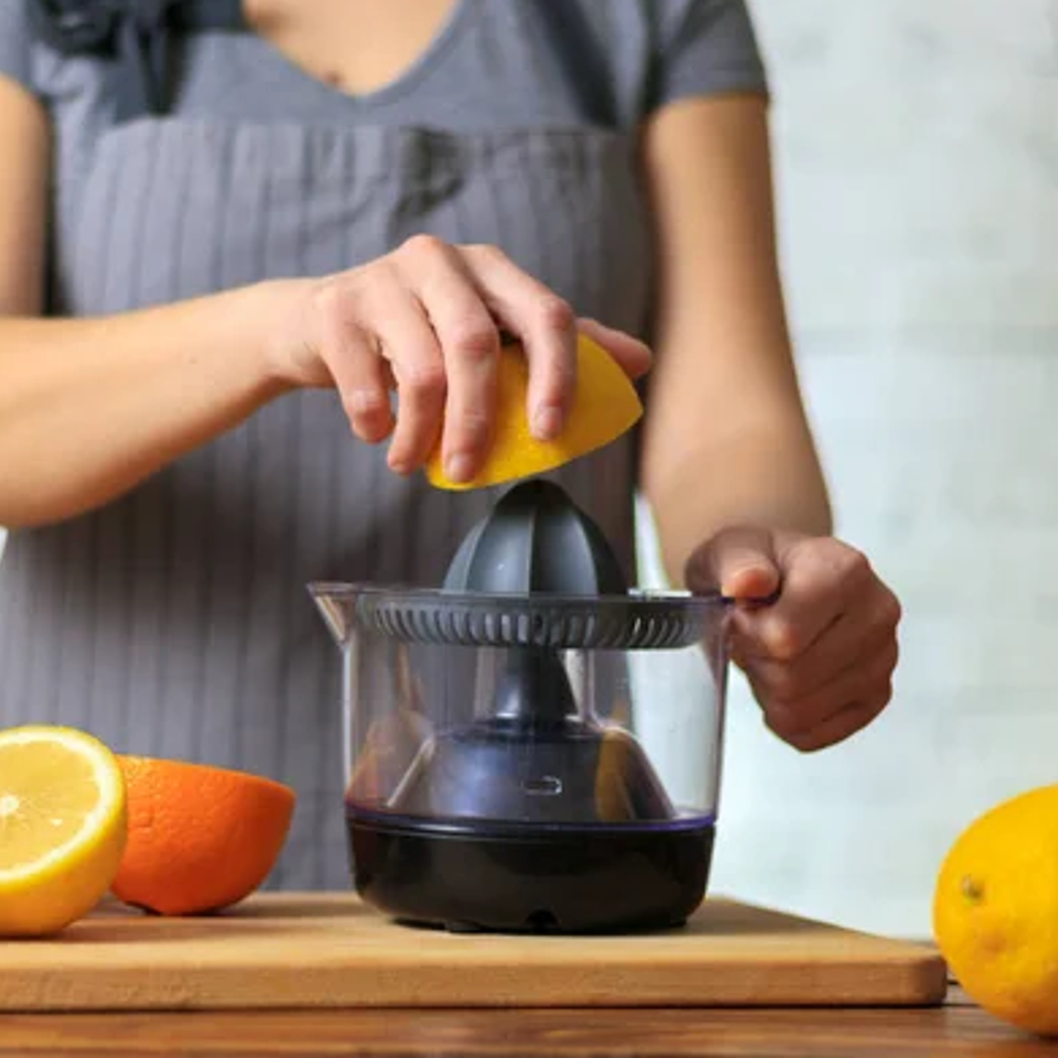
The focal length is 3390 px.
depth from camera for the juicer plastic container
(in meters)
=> 1.27 m.
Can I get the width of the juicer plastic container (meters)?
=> 0.14 m.
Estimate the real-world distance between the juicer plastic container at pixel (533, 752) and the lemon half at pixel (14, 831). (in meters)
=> 0.20 m.
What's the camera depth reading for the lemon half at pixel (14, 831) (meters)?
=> 1.23 m.
